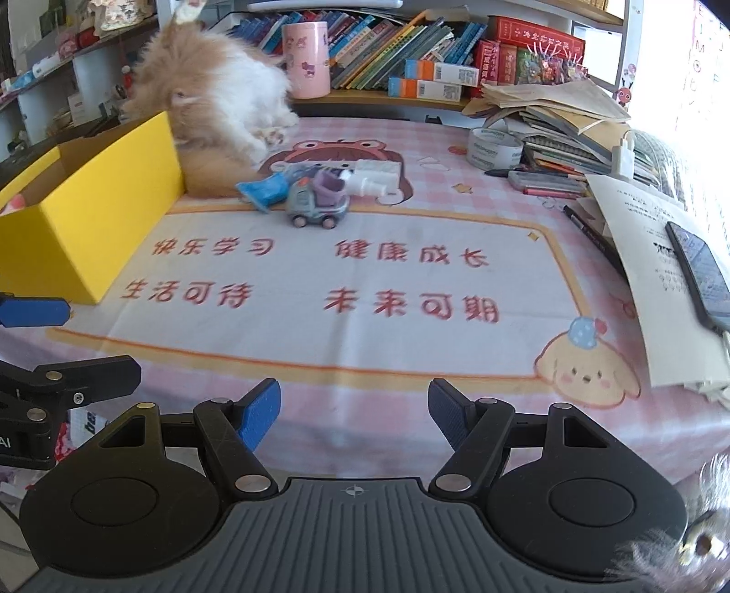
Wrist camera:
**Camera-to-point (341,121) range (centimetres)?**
57.4

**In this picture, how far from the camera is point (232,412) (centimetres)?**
9.5

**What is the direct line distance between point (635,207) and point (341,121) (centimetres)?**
50.8

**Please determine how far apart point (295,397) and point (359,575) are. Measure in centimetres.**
17.3

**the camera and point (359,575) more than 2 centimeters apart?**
Yes.

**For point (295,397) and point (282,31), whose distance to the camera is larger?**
point (282,31)

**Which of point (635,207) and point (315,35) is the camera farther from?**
point (315,35)

